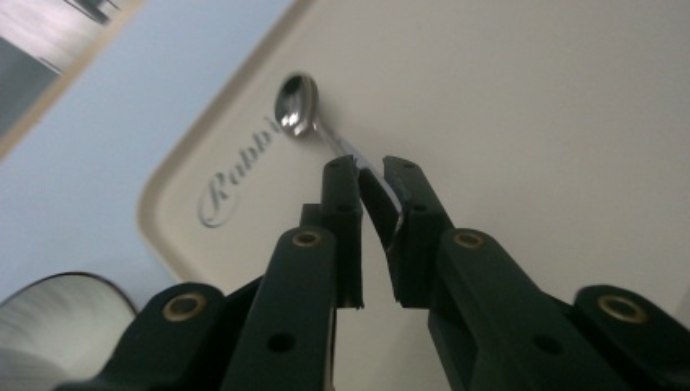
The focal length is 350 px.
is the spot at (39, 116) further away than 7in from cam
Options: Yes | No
Yes
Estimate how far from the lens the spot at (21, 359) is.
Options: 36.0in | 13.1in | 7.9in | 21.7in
7.9in
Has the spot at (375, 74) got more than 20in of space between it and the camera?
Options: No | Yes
No
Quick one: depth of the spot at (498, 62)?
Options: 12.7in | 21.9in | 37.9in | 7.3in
7.3in
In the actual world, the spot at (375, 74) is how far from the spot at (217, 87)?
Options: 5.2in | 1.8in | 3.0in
5.2in
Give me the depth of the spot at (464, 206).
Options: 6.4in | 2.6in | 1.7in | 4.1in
6.4in
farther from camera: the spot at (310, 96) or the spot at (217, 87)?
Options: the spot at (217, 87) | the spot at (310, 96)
the spot at (217, 87)
